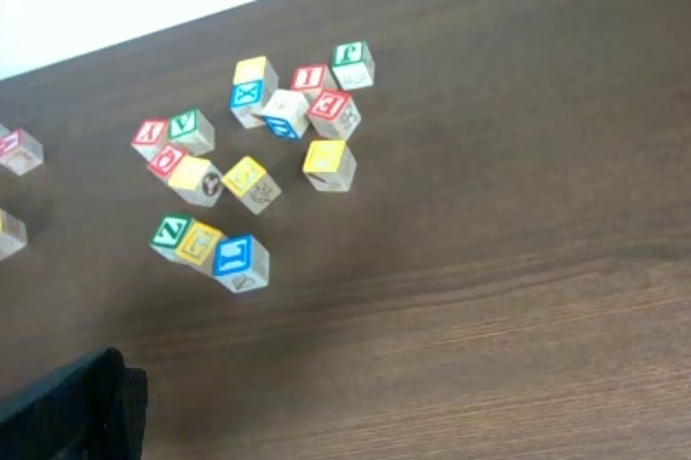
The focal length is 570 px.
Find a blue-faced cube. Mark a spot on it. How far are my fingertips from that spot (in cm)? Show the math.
Where the fingertips would meet: pixel (403, 384), depth ≈ 9.5 cm
Blue-faced cube: pixel (242, 259), depth ≈ 41.7 cm
Forward = object depth − fingertip depth = 41.7 − 9.5 = 32.2 cm
Right of the fingertips ≈ -12.0 cm
Down from the fingertips ≈ 2.6 cm
Distance = √(forward² + right² + down²) = √(32.2² + (-12.0)² + 2.6²) = 34.5 cm
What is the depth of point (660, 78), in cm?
44.8
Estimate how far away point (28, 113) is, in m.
0.654
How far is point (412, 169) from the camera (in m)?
0.461
